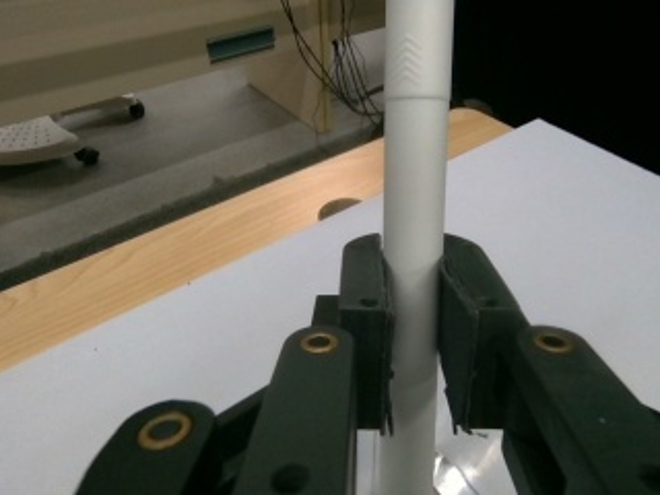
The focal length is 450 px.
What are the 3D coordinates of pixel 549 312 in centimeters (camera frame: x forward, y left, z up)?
(28.9, -14.7, -4.3)

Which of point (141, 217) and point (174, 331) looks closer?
point (174, 331)

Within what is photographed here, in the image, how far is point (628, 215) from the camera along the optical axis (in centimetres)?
35.8

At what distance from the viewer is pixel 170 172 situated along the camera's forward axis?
1578mm

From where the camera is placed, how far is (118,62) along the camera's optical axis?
1.227 meters

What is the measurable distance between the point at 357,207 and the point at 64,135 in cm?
151.9

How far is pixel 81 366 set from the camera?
277mm

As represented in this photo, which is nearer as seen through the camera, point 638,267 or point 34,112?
point 638,267

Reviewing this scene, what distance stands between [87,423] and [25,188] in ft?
5.125

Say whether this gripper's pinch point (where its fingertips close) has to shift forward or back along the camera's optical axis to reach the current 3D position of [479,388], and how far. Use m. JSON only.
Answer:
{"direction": "back", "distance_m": 0.039}

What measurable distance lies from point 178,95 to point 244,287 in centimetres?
193.5

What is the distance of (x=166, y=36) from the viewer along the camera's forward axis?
4.131ft

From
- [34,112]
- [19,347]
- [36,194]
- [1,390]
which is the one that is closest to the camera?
[1,390]

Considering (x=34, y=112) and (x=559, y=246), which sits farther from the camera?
(x=34, y=112)

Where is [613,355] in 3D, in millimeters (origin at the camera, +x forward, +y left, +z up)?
(263, -175, -67)

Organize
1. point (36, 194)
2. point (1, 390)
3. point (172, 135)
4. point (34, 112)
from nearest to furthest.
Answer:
point (1, 390), point (34, 112), point (36, 194), point (172, 135)

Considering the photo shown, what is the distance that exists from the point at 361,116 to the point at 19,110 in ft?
3.774

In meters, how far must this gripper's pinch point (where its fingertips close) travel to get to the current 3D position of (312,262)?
0.222

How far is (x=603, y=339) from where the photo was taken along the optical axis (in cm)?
27.2

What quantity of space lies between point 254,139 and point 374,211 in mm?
1447

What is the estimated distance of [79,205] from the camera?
145.5cm

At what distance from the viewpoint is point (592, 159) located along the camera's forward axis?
42.2cm

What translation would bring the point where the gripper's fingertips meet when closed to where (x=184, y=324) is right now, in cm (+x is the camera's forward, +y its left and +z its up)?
(18.3, 11.1, -4.2)

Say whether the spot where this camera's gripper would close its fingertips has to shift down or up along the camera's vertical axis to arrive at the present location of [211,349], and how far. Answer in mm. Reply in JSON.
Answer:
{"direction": "down", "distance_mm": 55}

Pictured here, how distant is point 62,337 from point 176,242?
10.9 centimetres

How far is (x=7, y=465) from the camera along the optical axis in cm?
23.7

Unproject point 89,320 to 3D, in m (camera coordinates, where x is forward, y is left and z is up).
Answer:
(0.329, 0.170, -0.052)
